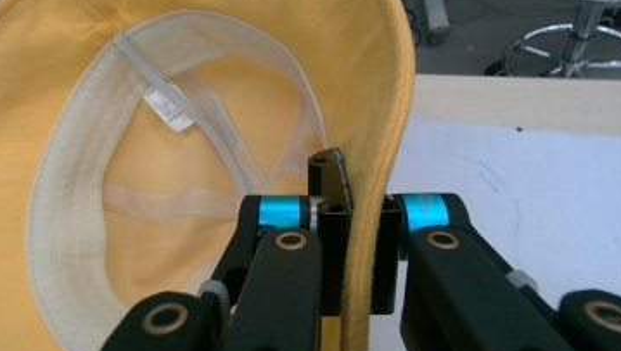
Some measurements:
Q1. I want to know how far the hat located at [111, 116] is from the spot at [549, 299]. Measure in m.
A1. 0.214

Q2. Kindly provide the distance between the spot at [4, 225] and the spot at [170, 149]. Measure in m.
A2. 0.079

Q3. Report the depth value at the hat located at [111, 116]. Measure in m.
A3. 0.188

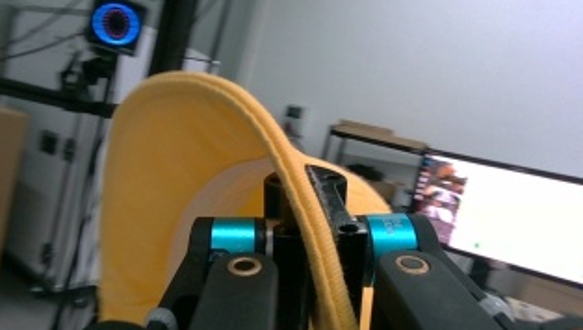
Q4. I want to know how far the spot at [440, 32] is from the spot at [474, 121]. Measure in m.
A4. 0.704

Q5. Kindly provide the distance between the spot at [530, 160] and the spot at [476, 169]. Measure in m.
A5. 1.469

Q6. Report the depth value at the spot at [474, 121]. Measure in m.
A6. 2.920

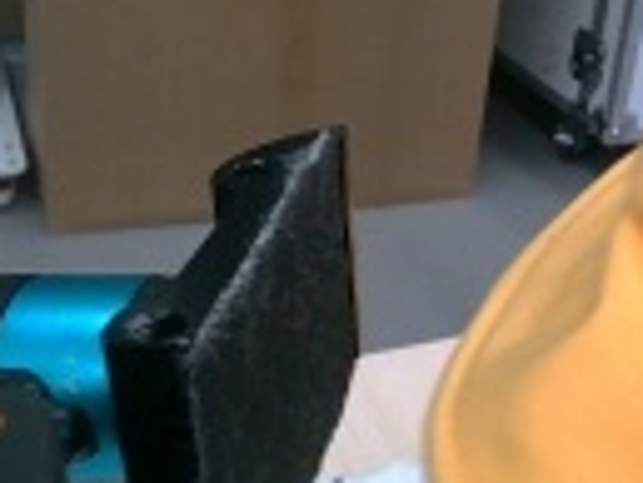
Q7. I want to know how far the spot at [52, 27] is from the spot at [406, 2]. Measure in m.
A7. 0.542

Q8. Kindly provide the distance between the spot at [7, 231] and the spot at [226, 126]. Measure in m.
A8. 0.353

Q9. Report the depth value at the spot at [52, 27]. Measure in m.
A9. 1.610

